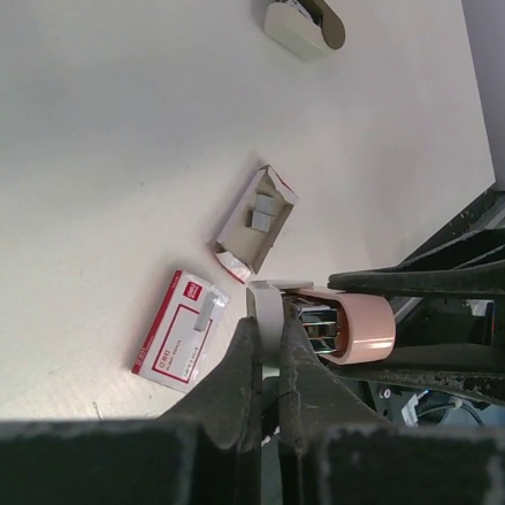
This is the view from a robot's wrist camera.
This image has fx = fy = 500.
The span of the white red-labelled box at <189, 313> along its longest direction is 0.07 m.
